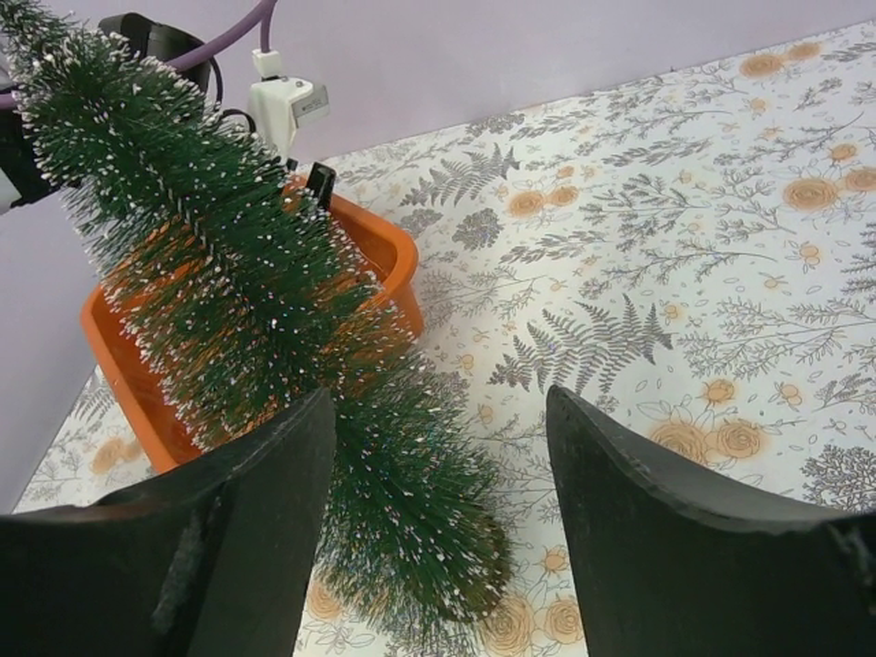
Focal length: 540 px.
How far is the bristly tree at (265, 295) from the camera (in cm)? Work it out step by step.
True span: about 9.7 cm
Edges: (154, 369), (349, 240)
Span in the image = sqrt((349 - 154)^2 + (369 - 240)^2) = 234 px
Depth = focal length * true span / span in the image = 540 * 9.7 / 234 = 22.4 cm
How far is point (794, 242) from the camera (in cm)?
44.2
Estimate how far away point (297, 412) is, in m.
0.121
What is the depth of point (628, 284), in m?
0.481
